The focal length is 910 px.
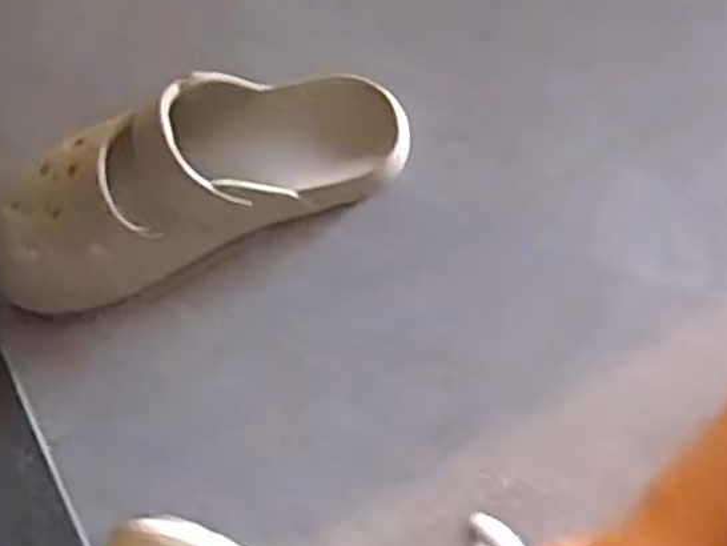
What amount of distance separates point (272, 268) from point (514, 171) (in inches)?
6.88

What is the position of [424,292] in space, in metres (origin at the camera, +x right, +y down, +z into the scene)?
(0.038, 0.012, 0.563)

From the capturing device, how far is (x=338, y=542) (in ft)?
1.662

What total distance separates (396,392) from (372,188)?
4.95 inches

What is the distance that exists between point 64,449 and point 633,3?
18.40 inches

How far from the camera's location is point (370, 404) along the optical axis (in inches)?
21.21

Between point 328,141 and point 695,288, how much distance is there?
243mm

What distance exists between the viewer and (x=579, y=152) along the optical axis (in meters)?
0.611

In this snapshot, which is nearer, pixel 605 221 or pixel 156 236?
pixel 156 236

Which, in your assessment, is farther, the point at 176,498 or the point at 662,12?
the point at 662,12

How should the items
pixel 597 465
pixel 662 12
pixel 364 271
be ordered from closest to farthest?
pixel 597 465 < pixel 364 271 < pixel 662 12

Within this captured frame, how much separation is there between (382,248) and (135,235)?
0.494 ft

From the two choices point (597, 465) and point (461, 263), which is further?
point (461, 263)

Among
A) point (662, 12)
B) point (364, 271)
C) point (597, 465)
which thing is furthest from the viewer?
point (662, 12)

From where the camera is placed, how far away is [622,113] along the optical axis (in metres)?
0.615

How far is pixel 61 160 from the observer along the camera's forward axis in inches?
21.65

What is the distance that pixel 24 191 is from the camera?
0.541 meters

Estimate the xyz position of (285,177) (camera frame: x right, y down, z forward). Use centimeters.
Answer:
(-4.5, -5.6, 53.7)

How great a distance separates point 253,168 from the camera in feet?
1.730

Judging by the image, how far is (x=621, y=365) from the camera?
0.535 m

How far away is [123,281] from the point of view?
539 mm

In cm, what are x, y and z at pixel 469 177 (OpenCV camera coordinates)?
(7.0, -6.3, 59.7)

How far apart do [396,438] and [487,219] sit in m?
0.154
